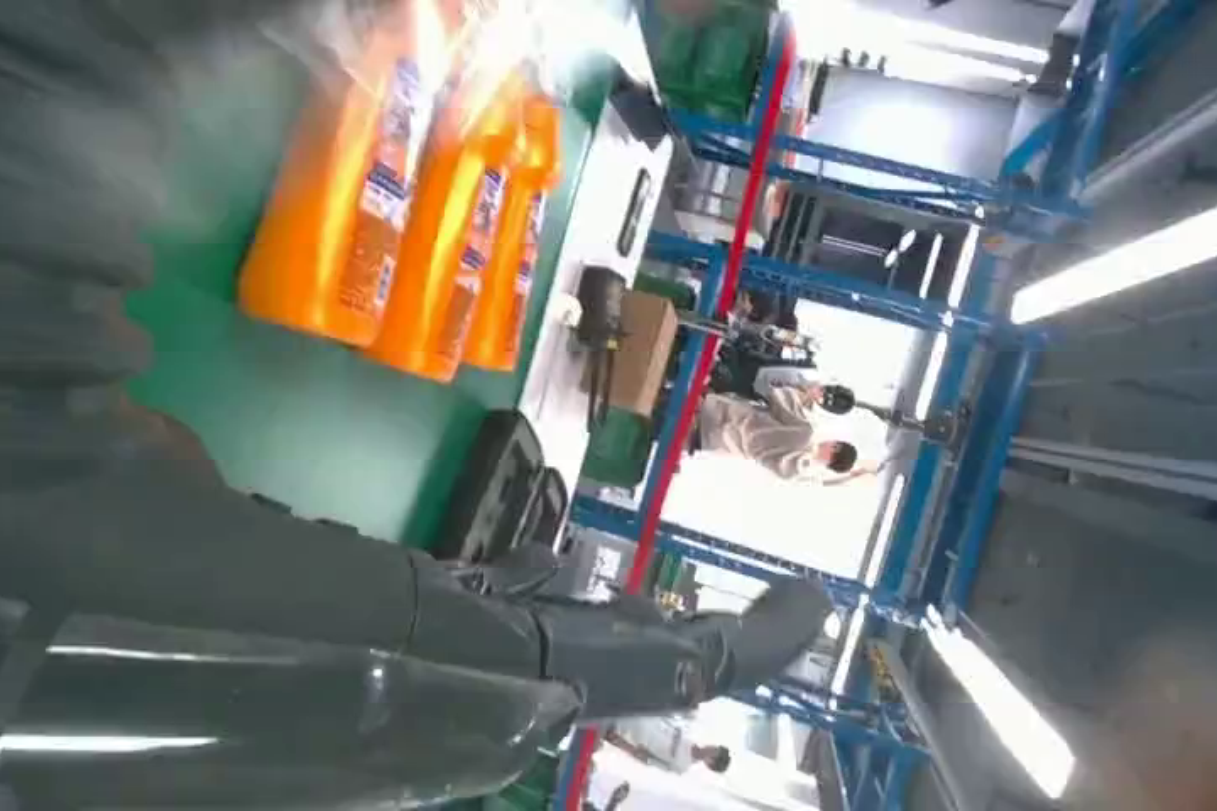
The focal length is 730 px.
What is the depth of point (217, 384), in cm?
44.6
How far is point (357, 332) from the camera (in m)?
0.448
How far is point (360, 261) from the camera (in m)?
0.437
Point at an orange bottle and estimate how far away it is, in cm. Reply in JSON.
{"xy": [445, 249], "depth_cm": 55.3}
